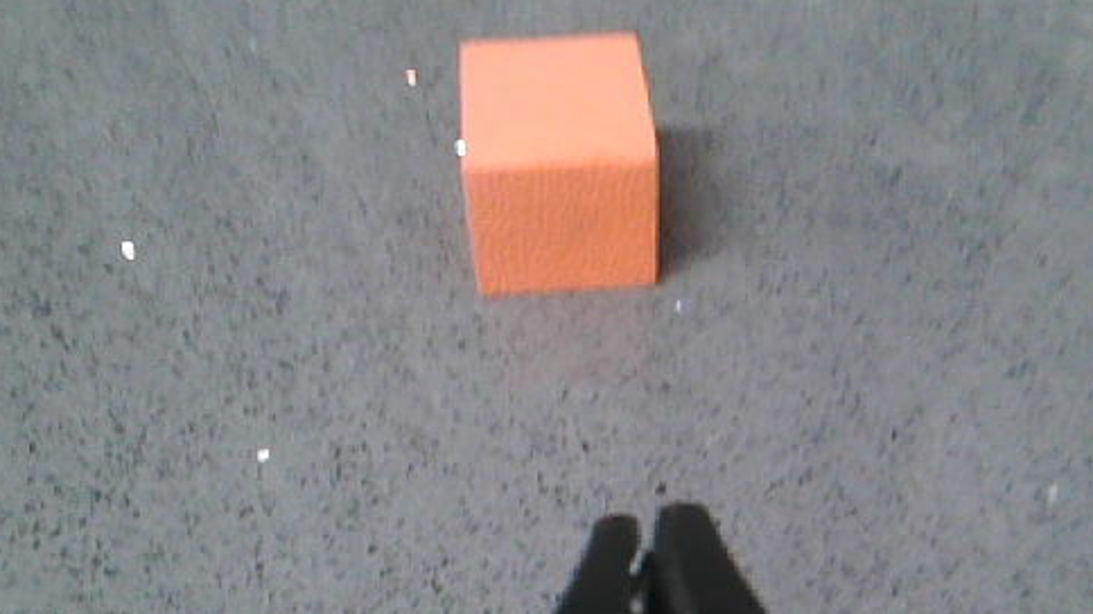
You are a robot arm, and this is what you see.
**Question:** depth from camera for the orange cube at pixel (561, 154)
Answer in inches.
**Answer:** About 13.1 inches.

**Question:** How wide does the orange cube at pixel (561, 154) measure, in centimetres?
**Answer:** About 5.8 centimetres.

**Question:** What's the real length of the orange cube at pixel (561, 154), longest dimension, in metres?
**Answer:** About 0.082 metres.

